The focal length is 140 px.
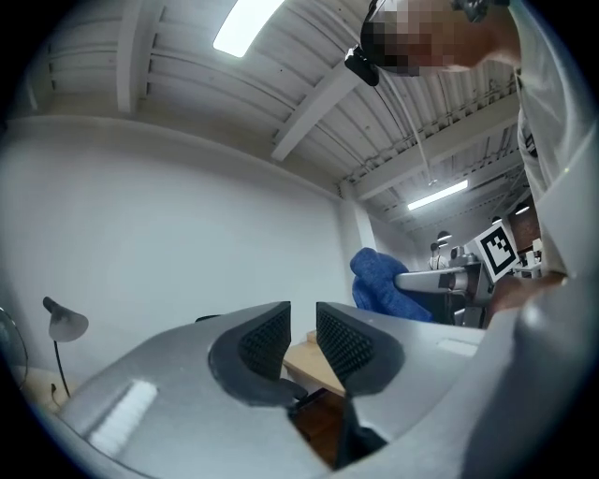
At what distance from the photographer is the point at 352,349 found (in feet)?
0.212

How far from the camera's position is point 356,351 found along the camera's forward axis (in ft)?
0.201
